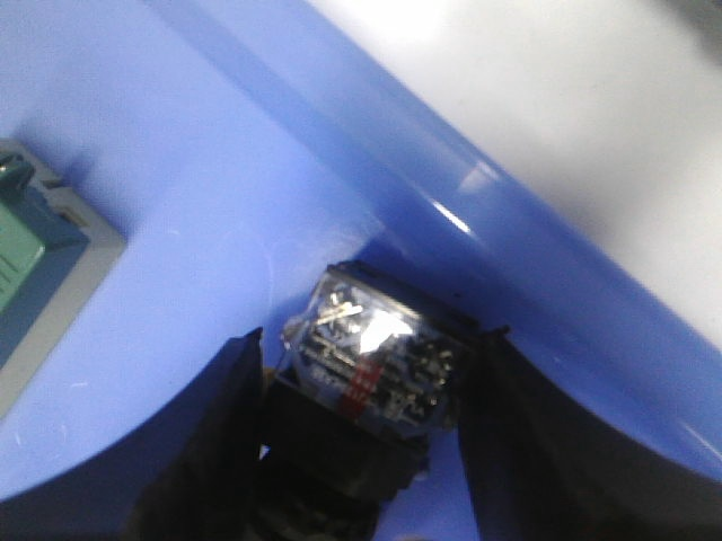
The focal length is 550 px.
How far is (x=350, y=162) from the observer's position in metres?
0.118

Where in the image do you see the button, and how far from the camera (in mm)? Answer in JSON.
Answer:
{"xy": [378, 361], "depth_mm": 107}

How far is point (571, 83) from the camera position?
123mm

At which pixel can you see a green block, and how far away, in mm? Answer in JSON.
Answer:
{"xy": [28, 265], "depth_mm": 121}

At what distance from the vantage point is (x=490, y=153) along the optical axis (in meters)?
0.130

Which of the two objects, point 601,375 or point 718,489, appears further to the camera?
point 601,375

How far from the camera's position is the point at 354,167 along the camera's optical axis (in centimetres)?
11.8

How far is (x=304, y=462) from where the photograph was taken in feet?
0.216

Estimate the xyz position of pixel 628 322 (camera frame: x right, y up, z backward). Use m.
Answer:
(0.048, -0.013, -0.101)

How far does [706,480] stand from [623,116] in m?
0.078

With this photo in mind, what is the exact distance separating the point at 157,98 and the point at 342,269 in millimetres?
71

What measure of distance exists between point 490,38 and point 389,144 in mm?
42

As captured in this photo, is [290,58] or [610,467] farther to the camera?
[290,58]

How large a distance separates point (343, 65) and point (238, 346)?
0.059m

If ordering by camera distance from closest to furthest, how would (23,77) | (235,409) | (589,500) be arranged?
(589,500) → (235,409) → (23,77)

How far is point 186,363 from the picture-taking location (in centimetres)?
14.5

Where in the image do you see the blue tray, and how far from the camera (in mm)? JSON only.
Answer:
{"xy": [203, 147], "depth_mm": 140}

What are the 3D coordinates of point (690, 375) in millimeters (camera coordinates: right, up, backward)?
(58, -23, -100)

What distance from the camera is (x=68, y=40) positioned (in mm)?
144

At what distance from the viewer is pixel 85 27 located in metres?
0.143
